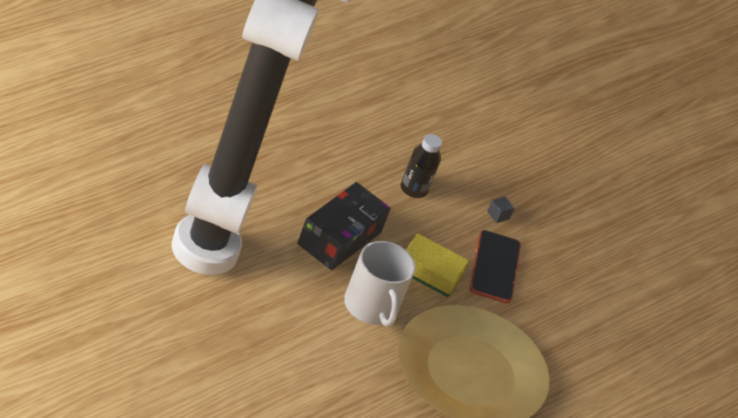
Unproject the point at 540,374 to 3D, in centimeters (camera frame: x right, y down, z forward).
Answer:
(26.9, 25.9, 388.7)

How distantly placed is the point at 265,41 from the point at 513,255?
690 millimetres

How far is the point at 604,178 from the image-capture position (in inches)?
168.30

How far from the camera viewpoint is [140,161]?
4003 millimetres

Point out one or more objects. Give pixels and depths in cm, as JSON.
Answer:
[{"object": "mug", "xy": [379, 283], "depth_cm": 382.4}, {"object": "sponge", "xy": [436, 265], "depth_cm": 396.3}]

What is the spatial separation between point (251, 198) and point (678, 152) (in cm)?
92.3

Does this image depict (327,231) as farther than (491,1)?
No

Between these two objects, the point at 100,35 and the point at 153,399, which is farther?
the point at 100,35

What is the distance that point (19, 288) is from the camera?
374.5cm

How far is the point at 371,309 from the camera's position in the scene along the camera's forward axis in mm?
3865

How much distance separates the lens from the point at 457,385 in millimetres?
3840

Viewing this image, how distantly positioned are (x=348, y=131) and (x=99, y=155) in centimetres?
44.8

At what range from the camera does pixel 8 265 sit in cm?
377.2

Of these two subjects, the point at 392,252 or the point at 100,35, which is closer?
the point at 392,252

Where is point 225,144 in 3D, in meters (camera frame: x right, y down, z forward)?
(-0.216, -0.097, 3.731)

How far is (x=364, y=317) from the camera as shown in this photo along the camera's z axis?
388.0 cm

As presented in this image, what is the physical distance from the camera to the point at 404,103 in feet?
14.022

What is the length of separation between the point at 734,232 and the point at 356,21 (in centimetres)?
76.3
